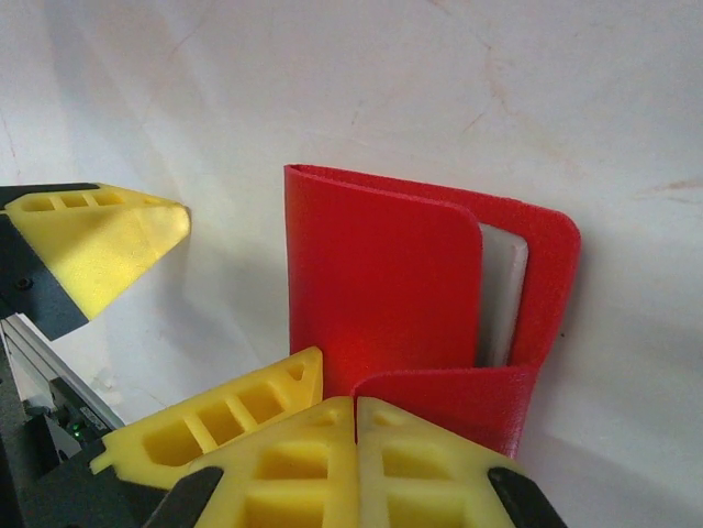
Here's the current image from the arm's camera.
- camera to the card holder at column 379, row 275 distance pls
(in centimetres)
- 10.8cm.
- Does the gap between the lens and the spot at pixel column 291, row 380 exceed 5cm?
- Yes.
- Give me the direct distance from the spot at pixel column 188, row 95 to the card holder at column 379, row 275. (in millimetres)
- 113mm.
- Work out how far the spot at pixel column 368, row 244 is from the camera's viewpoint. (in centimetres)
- 10.8cm.
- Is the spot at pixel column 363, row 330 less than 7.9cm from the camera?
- No.
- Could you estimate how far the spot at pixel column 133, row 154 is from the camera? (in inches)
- 8.1in.
